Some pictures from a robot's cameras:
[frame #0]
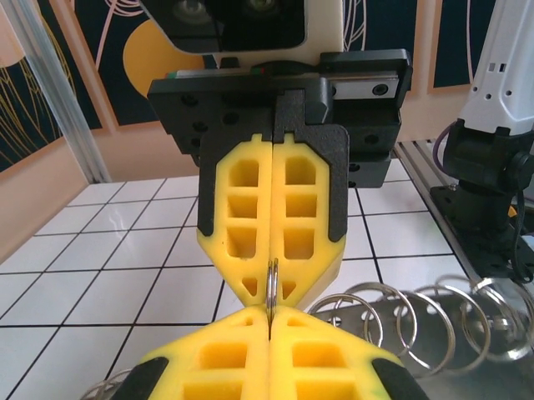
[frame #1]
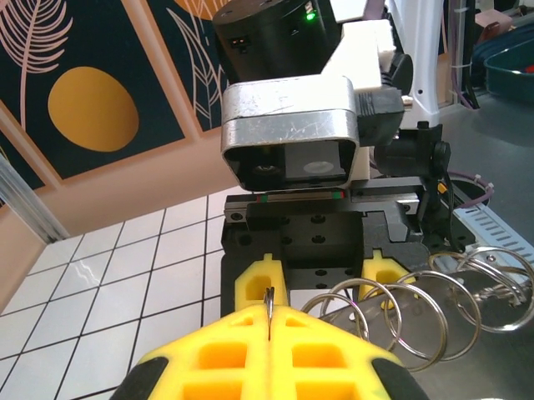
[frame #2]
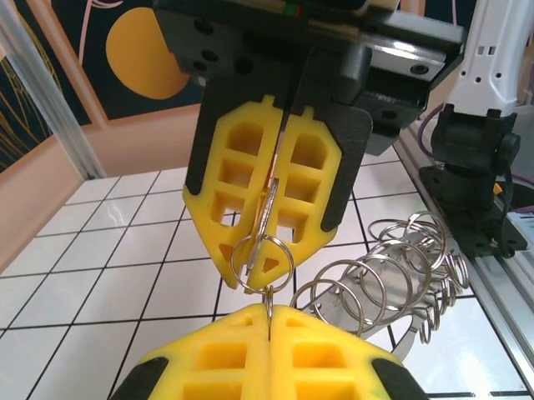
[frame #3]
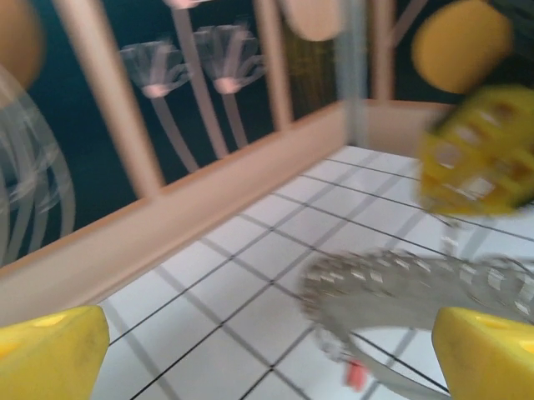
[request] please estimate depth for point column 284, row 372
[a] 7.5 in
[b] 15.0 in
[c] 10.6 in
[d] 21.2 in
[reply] [b]
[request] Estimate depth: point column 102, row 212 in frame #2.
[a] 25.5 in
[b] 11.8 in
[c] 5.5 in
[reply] [a]
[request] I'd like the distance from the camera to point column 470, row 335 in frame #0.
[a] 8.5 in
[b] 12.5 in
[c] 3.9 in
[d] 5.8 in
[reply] [b]
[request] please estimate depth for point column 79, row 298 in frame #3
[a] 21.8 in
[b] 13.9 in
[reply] [a]
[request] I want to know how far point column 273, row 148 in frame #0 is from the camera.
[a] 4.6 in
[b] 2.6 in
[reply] [a]
